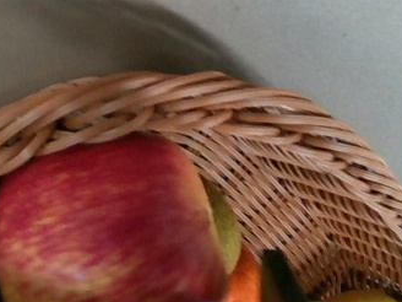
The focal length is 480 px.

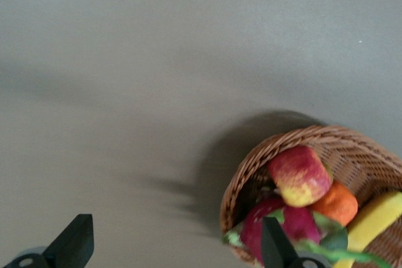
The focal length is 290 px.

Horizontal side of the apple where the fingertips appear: left
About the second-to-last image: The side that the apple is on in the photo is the left.
